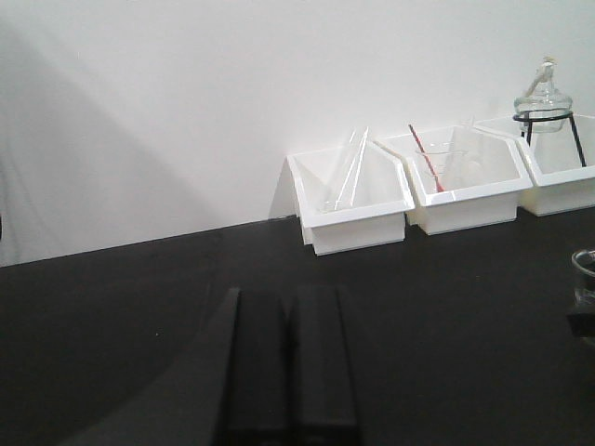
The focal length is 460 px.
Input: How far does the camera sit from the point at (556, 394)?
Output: 34.2 centimeters.
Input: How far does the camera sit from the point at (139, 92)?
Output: 77.2 centimeters.
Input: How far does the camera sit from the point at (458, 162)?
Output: 79.1 centimeters.
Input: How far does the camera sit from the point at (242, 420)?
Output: 7.4 centimeters.
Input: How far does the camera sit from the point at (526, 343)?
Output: 40.3 centimeters.
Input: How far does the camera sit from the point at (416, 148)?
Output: 82.6 centimeters.
